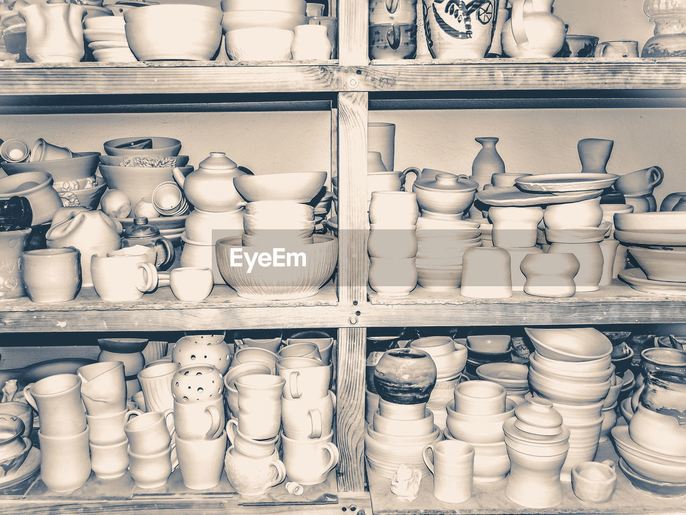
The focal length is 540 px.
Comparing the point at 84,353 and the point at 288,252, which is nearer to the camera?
the point at 288,252

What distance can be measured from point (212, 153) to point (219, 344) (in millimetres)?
543

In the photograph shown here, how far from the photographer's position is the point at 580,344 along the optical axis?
154cm

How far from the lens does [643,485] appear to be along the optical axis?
1.41 meters

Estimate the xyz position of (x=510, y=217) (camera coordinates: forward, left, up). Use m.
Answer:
(1.47, -0.45, 0.11)

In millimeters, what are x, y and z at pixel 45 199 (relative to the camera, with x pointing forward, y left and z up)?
(1435, 798, 155)

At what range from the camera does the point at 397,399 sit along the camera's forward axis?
1421mm

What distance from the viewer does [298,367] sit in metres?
1.45

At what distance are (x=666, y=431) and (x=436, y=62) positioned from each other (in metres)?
1.07

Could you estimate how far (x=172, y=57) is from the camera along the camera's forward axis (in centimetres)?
129

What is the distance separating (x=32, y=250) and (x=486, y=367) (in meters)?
1.35

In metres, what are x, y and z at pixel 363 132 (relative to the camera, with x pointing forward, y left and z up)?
(1.29, -0.05, 0.30)

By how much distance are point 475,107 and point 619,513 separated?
4.08 feet

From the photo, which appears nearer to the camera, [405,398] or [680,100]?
[405,398]

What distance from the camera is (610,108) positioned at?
1.84m

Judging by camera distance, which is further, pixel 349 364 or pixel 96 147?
pixel 96 147

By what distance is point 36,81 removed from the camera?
1.24 meters

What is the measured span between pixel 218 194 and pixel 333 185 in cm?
47

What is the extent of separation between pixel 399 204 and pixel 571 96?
800 mm

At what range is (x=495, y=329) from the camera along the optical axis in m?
1.88

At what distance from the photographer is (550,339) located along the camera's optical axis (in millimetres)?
1504
